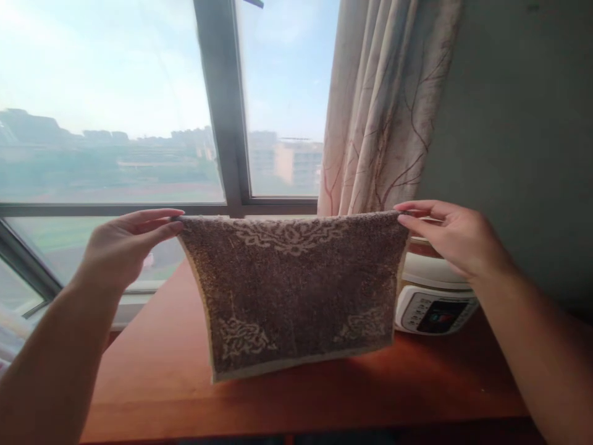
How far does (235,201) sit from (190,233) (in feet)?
1.55

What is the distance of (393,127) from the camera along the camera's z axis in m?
0.53

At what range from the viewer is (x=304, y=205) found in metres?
0.77

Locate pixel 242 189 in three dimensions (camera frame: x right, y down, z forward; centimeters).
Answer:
(-20.0, -16.2, 71.3)

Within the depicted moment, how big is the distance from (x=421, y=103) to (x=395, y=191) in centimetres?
28.0

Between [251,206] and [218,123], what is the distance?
37.1 centimetres

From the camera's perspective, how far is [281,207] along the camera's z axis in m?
0.77

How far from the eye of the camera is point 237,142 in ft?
1.98

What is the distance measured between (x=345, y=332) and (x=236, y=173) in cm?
64.5

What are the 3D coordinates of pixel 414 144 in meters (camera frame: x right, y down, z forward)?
(0.309, -0.271, 0.514)

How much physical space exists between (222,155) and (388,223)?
58.4cm

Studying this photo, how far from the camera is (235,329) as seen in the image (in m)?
0.33

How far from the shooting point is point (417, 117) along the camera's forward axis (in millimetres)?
480

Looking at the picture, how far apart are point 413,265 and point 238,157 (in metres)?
0.61

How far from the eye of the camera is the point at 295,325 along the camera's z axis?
34.4 cm

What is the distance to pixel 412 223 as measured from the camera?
9.82 inches

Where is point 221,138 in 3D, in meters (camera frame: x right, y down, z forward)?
(-0.230, -0.345, 0.587)

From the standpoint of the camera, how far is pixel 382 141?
1.907 ft
